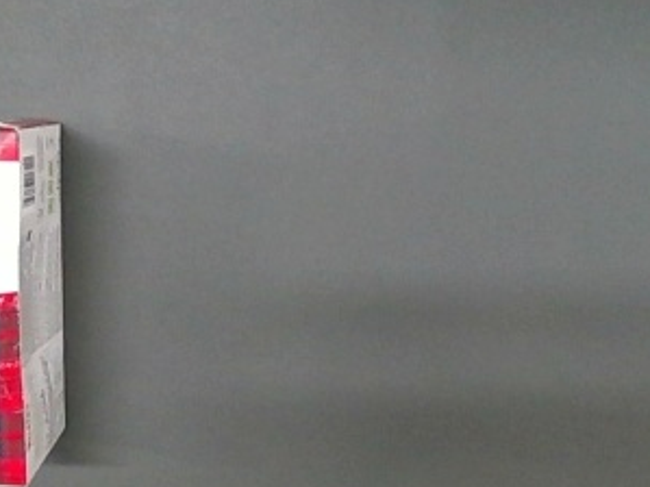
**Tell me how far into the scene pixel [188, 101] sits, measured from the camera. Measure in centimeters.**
~51.9 centimeters

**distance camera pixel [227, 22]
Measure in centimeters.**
~51.4 centimeters

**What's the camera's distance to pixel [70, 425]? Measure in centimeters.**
~54.9 centimeters

